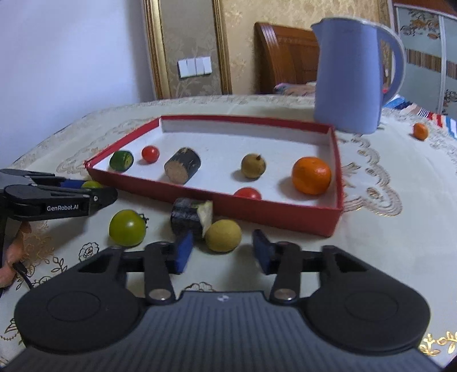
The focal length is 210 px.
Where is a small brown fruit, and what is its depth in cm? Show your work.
Position in the image: (253, 163)
Endpoints: (241, 166), (266, 166)
Size in pixels = 266 - 241 = 25 px
Actual size ~ 2.8 cm
Distance from the camera = focal length * actual size / size in pixels = 210 * 2.8 / 25 = 23.5 cm
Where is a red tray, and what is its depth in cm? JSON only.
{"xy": [221, 140], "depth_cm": 34.8}
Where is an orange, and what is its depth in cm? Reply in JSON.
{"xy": [311, 174], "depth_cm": 20.1}
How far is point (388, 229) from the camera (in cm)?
15.7
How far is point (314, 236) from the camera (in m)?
0.170
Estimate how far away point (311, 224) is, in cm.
16.5
